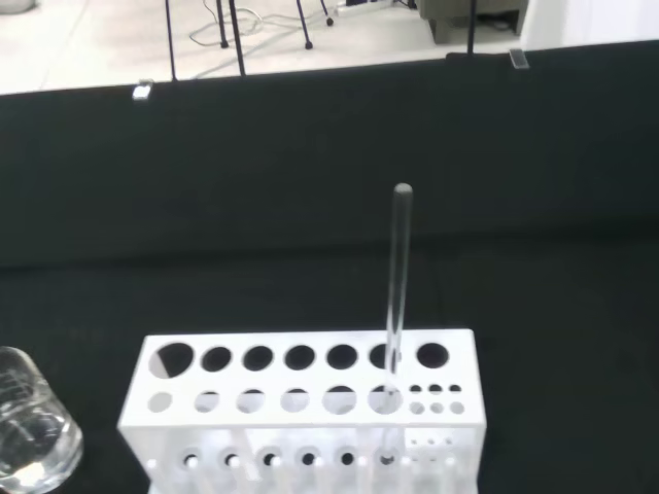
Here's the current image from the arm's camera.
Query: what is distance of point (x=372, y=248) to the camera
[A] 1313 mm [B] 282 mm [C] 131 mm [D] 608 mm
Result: D
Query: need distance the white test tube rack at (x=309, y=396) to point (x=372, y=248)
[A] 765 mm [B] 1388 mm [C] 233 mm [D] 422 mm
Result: C
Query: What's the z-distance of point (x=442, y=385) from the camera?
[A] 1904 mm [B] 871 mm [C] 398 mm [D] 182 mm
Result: C
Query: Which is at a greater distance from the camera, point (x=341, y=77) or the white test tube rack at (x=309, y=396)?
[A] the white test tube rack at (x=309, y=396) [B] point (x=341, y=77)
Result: B
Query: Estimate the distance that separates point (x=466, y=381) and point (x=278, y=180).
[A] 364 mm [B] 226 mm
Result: A
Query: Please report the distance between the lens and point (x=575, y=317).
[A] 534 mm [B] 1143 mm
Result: A
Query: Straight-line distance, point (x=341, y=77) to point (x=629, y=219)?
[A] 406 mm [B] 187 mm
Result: A
